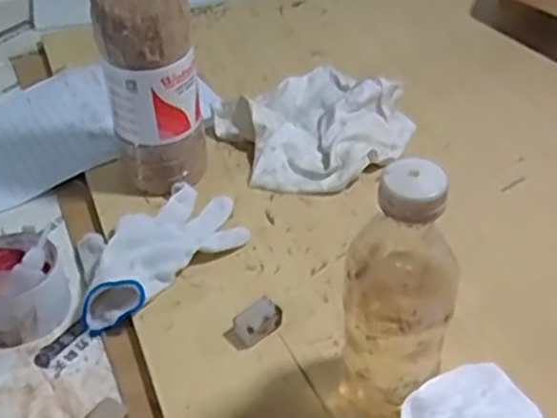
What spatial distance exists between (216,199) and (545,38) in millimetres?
538

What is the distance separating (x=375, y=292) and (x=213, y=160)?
14.37 inches

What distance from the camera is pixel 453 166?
77.7 centimetres

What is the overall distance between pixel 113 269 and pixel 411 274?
300 mm

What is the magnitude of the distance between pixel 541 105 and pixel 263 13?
1.374 feet

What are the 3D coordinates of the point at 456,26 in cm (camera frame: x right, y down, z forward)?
(25.2, -25.9, 102.5)

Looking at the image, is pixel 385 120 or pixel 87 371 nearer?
pixel 87 371

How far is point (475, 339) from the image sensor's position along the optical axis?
0.592m

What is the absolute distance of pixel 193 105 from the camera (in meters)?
0.702

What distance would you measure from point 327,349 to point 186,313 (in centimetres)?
12.3

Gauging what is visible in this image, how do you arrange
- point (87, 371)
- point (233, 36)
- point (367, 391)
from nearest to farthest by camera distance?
point (367, 391) → point (87, 371) → point (233, 36)

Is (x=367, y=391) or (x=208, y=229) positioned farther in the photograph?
(x=208, y=229)

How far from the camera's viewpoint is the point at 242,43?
979 mm

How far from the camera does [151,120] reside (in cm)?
67.6

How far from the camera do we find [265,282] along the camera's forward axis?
0.653 m

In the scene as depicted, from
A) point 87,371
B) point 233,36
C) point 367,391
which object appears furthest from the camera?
point 233,36

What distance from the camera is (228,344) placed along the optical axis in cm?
59.5

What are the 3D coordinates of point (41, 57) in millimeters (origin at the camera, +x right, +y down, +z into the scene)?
(-316, -202, 983)

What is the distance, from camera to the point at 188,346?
0.589 meters

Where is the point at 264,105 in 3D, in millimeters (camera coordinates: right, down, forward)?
(-15, -115, 807)

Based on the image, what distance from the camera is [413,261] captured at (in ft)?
1.501

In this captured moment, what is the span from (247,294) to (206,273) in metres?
0.043
